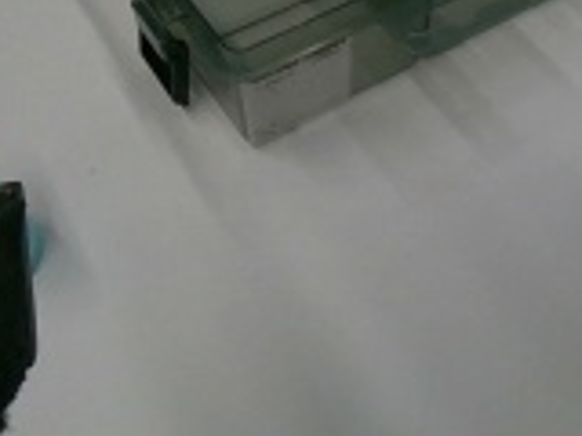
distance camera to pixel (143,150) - 23.9 cm.
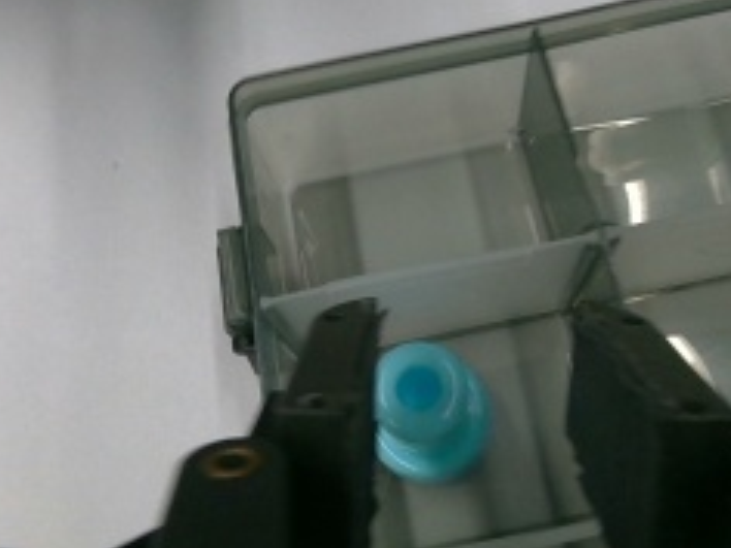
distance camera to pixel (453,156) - 17.5 cm.
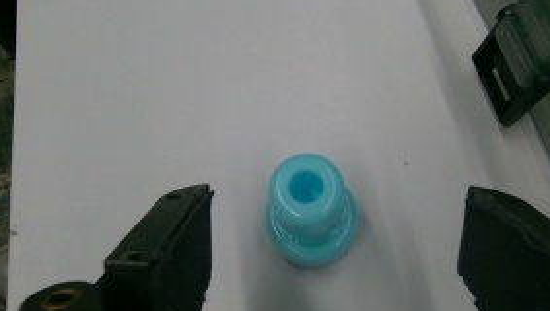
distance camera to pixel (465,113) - 13.9 cm.
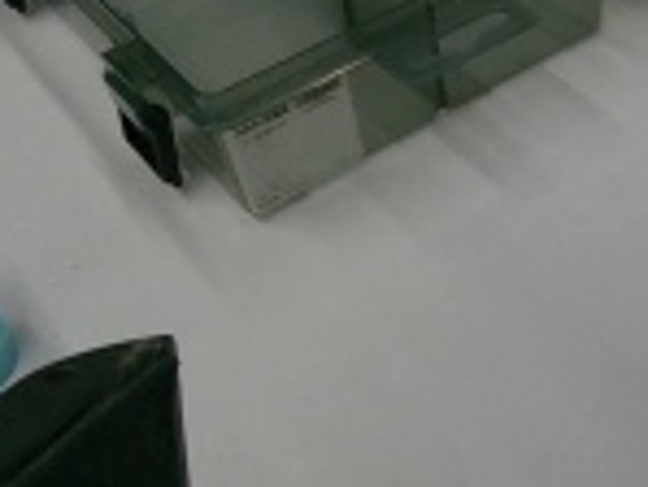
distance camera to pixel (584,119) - 26.5 cm.
